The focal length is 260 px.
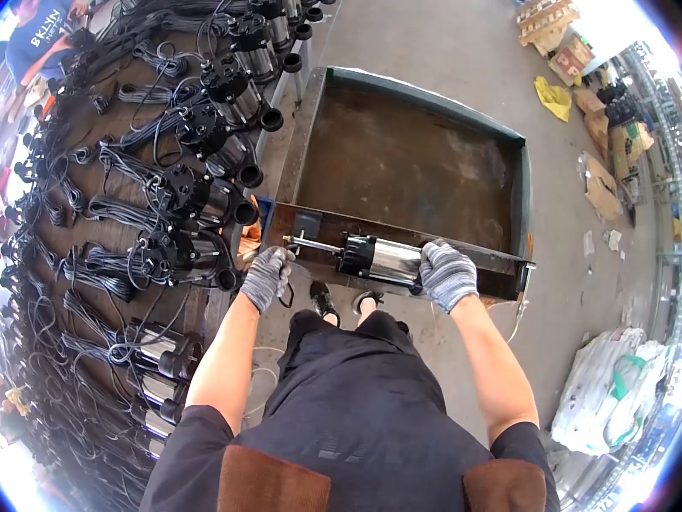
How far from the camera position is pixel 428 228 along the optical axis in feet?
2.49

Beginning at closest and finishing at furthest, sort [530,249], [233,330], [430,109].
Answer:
[233,330] → [530,249] → [430,109]

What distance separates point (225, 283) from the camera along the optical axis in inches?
22.30

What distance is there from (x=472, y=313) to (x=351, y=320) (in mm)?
1046

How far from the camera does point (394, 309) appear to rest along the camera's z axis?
1392 millimetres

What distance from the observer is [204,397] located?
0.33 metres

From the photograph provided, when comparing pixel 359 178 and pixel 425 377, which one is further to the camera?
pixel 359 178

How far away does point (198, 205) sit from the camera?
417mm

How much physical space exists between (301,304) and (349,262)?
86.7 centimetres

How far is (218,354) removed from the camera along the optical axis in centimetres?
36.6

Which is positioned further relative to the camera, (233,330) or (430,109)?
(430,109)

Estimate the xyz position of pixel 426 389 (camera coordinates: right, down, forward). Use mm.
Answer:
(146, 222, 380)

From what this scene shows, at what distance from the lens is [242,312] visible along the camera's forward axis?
428 mm

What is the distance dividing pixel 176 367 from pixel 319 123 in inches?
28.49

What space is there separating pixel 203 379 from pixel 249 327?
0.13 meters

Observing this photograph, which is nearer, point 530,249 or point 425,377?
point 425,377

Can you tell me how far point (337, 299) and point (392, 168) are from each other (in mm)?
826

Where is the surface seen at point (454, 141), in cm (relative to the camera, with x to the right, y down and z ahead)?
(37.8, -37.2, 74.4)

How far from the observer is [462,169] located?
0.75 metres

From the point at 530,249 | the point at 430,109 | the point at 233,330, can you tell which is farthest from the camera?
the point at 430,109

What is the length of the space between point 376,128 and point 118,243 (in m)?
0.83

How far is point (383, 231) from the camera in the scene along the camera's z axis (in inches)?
23.79

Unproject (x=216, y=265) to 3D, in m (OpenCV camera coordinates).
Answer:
(-0.275, 0.021, 0.535)
